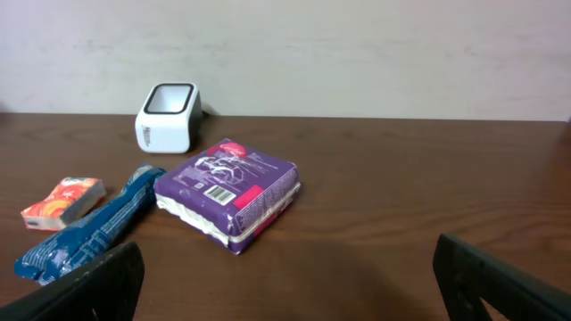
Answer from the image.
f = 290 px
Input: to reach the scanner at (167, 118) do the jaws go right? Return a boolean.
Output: false
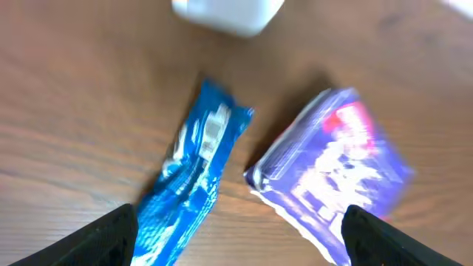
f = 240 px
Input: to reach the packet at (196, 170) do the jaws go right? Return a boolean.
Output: false
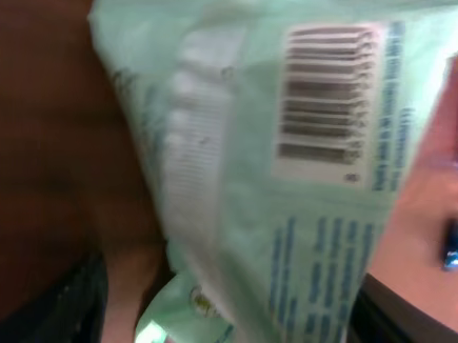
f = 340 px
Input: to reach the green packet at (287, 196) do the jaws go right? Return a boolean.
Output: true
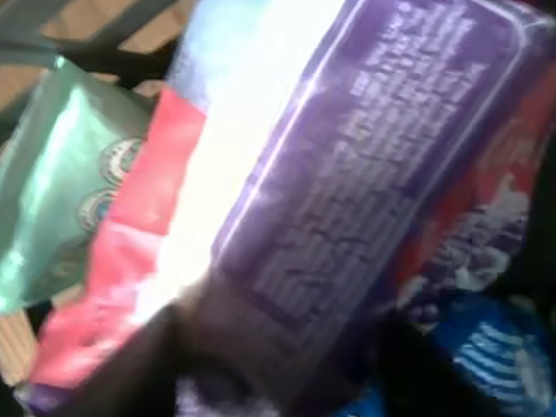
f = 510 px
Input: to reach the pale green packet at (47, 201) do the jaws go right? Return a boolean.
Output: false
